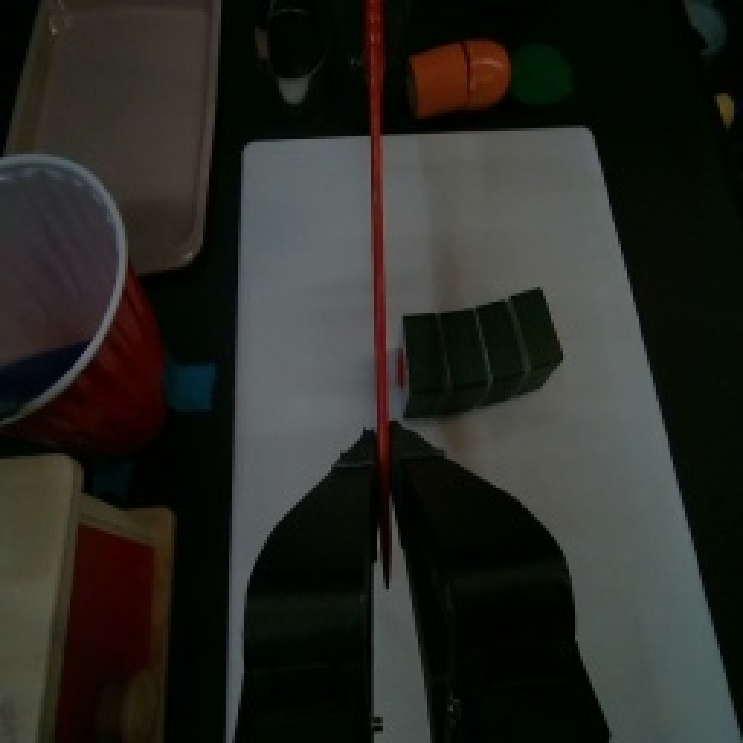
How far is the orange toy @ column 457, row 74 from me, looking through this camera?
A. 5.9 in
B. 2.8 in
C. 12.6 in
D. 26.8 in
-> C
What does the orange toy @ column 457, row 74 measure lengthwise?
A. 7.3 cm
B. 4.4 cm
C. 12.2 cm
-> A
